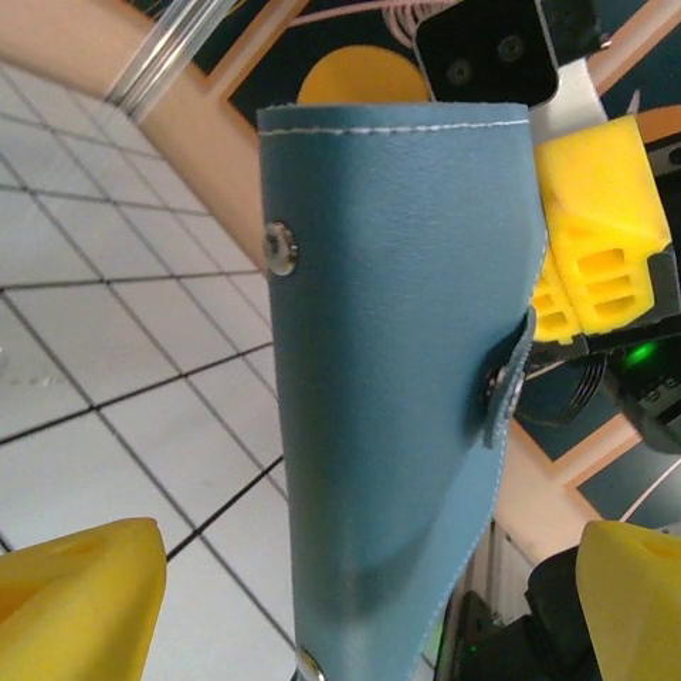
Compared with the fingertips, the silver snap at <280, 247> sits off to the side by 1.2 centimeters left.
The TCP, moving up or down in the tool frame to center on the silver snap at <280, 247>, needs to go 5.1 centimeters up.
